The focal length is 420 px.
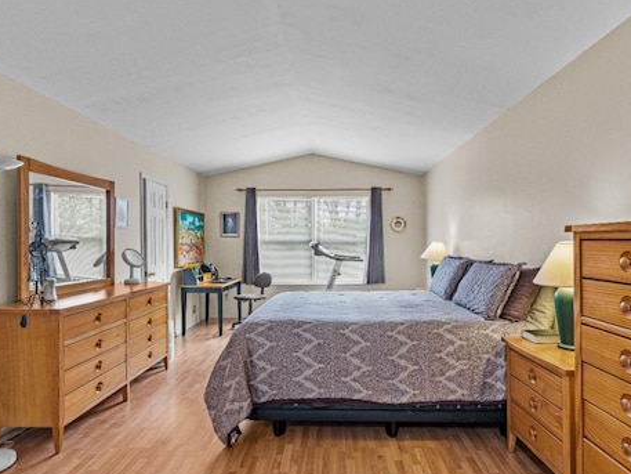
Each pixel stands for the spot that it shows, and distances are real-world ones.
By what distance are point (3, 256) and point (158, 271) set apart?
7.46ft

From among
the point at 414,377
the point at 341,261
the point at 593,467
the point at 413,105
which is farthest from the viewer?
the point at 341,261

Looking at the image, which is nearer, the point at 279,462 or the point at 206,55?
the point at 279,462

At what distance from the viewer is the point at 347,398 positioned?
2.52m

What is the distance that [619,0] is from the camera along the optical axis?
1.89 m

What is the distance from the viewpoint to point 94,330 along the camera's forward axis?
9.21 feet

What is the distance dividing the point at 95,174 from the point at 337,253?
3631mm

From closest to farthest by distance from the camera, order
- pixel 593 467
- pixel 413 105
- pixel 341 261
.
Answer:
pixel 593 467, pixel 413 105, pixel 341 261

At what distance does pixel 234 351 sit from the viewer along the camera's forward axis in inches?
101

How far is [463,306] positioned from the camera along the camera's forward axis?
119 inches

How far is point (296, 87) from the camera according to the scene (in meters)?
3.81

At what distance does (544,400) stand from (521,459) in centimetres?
53

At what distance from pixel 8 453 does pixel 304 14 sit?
3.01 meters

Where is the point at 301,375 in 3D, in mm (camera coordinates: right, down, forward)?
(-80, 833, 2550)

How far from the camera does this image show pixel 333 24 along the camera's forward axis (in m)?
2.56

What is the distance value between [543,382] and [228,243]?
5.20m

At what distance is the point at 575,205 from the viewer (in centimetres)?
249

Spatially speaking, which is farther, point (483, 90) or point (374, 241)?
point (374, 241)

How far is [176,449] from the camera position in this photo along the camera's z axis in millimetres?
2488

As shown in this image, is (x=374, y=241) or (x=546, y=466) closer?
(x=546, y=466)

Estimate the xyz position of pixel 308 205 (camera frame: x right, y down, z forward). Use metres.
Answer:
(-0.10, -0.49, 6.52)

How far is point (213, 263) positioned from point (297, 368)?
425 centimetres

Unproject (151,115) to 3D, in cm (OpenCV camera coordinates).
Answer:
(-145, -108, 379)
